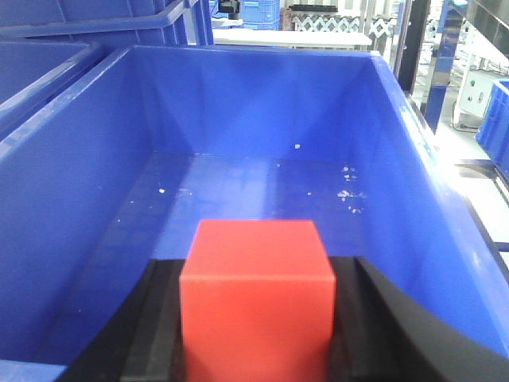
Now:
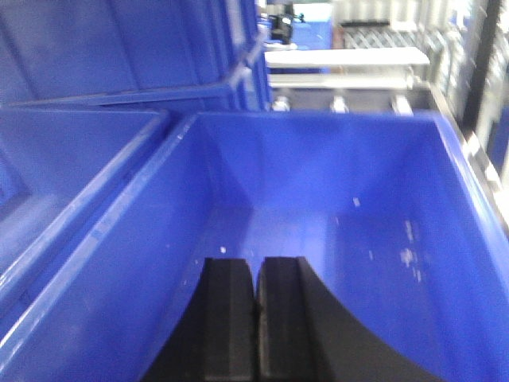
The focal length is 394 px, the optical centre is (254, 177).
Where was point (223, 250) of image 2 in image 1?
[161, 191]
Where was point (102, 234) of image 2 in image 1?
[16, 141]
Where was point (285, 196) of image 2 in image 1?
[226, 141]
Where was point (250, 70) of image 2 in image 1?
[191, 12]
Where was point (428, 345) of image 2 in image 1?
hidden
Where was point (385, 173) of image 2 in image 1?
[325, 116]
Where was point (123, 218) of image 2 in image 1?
[42, 130]
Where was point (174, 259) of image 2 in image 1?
[105, 194]
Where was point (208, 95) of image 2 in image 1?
[145, 27]
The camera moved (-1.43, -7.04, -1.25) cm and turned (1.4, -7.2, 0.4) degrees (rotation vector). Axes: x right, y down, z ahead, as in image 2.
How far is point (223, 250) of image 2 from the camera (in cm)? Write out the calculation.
Same point in image 1: (161, 191)
Lens distortion: small
Without the rotation = (161, 191) rotated by (-1.4, 7.2, -0.4) degrees = (212, 201)
Disparity in y = 201 - 250 = -49 px
Pixels from centre = 201 - 177 = 24 px
Depth = (focal length * move down - pixels from centre * move ahead) / disparity = (394 * (-7.04) - 24 * (-1.25)) / (-49) = (-2773.76 - (-30)) / (-49) = -2743.76 / (-49) = 56.0 cm
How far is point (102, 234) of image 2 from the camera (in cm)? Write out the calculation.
Same point in image 1: (16, 141)
Lens distortion: small
Without the rotation = (16, 141) rotated by (-1.4, 7.2, -0.4) degrees = (79, 154)
Disparity in y = 154 - 234 = -80 px
Pixels from centre = 154 - 177 = -23 px
Depth = (focal length * move down - pixels from centre * move ahead) / disparity = (394 * (-7.04) - (-23) * (-1.25)) / (-80) = (-2773.76 - 28.75) / (-80) = -2802.51 / (-80) = 35.0 cm
